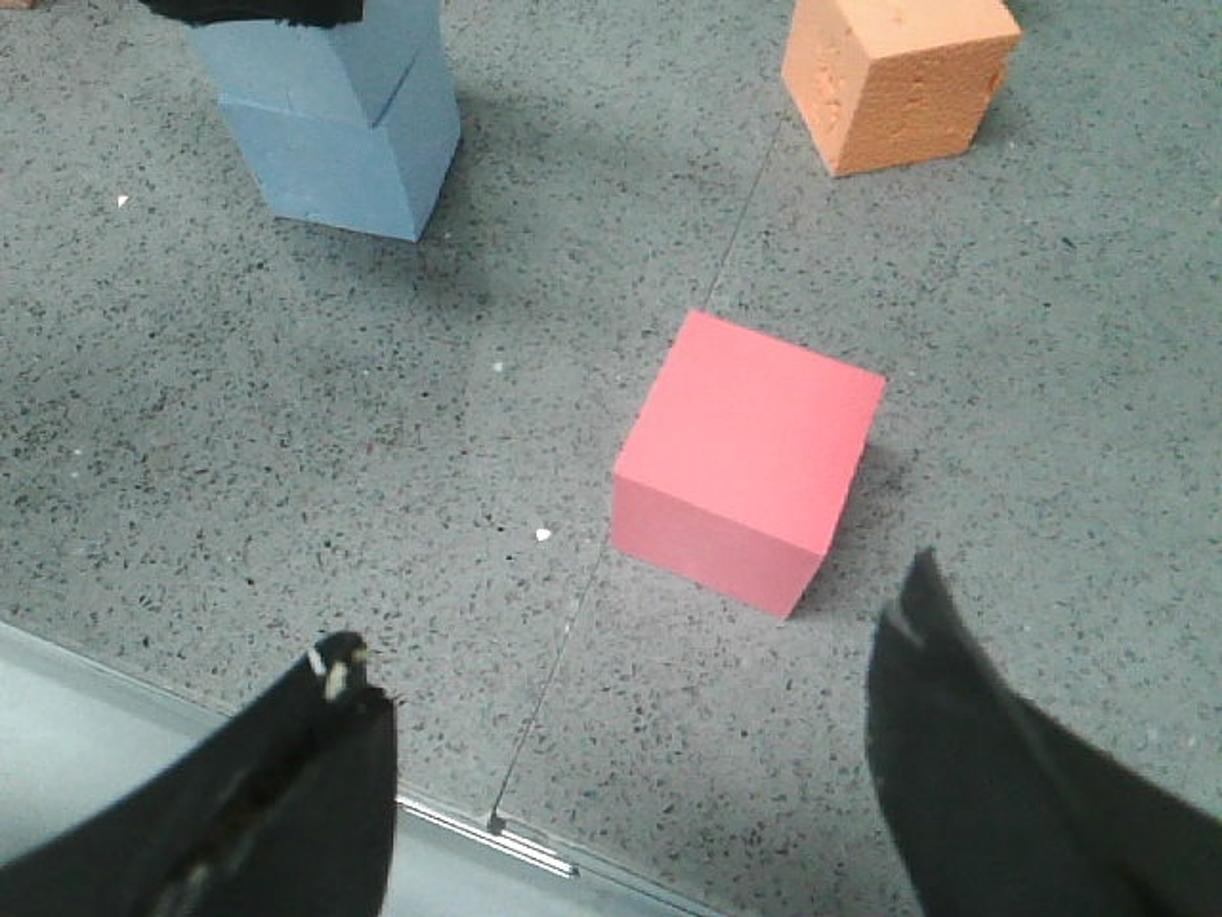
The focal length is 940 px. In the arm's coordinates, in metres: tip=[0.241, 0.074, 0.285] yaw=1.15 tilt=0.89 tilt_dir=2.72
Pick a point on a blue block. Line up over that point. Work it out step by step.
Blue block: pixel (354, 176)
Spot straight below the gripper: (632, 863)
Error right in the picture ≈ -0.096 m
Error up in the picture ≈ 0.226 m
Picture right, in the arm's axes = (cos(yaw), sin(yaw)) = (cos(1.15), sin(1.15)) = (0.408, 0.913)
Picture up, in the arm's axes = (-sin(yaw), cos(yaw)) = (-0.913, 0.408)
Move = error right × picture right + error up × picture up = -0.096 × (0.408, 0.913) + 0.226 × (-0.913, 0.408) = (-0.246, 0.005) m
Goal = tip + move = (0.241, 0.074) + (-0.246, 0.005) = (-0.005, 0.079) m
Distance to move = √((-0.246)² + 0.005²) = 0.246 m
Lined up already (within 0.02 m)? 0.246 ≥ 0.02, so no
